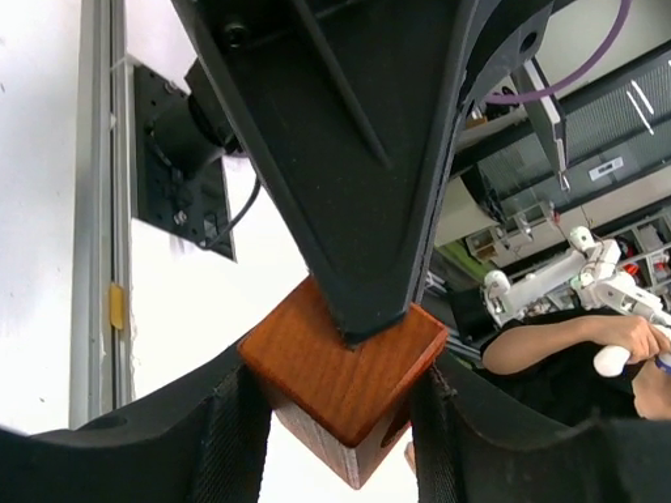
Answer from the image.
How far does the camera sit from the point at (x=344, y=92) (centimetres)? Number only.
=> 11.0
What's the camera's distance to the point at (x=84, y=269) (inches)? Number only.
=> 15.6
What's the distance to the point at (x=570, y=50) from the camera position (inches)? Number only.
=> 145.8
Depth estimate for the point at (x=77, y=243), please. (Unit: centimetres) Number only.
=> 40.2
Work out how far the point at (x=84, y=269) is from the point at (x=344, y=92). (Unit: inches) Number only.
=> 13.7
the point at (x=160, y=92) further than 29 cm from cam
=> Yes.
